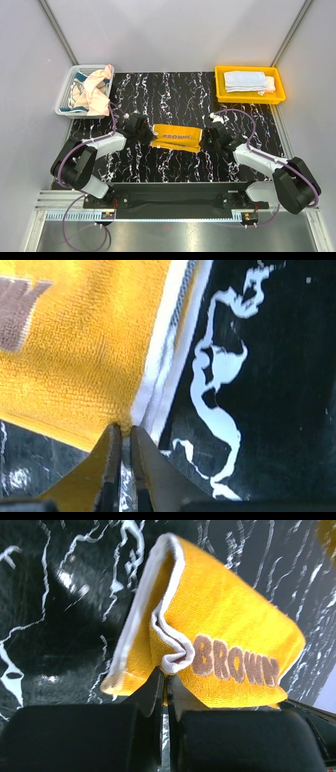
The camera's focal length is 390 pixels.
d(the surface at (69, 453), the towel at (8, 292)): 9cm
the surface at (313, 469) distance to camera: 18cm
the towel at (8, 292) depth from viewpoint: 17cm
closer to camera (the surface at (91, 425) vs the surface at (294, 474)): the surface at (91, 425)
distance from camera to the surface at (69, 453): 21cm
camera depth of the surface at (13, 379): 16cm
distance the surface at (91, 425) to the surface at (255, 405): 7cm
